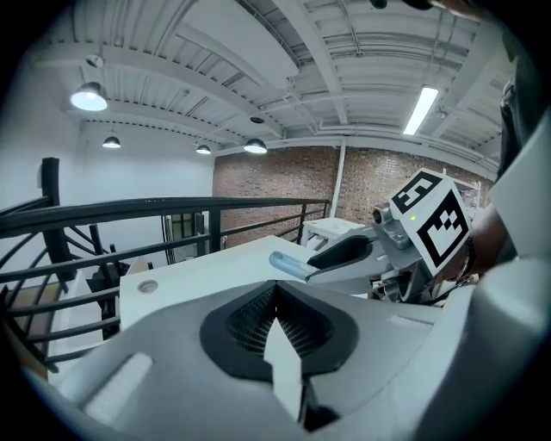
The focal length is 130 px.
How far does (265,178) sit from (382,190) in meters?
3.54

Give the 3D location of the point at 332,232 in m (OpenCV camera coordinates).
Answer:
(0.594, 0.127, 1.309)

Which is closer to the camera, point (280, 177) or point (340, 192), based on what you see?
point (340, 192)

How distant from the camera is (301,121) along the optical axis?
308.5cm

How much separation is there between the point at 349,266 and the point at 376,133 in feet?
12.09

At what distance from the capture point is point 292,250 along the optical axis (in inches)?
29.87

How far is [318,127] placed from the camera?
2812 mm

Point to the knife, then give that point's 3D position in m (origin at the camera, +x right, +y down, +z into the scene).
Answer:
(288, 265), at (0.017, 0.060, 0.169)

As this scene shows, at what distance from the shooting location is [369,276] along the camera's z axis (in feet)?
0.37

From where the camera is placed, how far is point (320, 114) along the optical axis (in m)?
2.45

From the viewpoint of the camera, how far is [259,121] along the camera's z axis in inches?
89.97

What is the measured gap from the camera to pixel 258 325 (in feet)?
0.27

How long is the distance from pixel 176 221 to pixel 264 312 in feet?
20.68

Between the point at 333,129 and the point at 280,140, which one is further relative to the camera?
the point at 280,140

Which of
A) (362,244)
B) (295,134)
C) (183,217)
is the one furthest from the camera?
(183,217)

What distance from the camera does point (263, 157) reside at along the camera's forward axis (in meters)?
4.30

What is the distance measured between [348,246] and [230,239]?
5.64m

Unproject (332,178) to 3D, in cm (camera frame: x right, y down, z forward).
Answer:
(152.9, -115.3, 328.9)
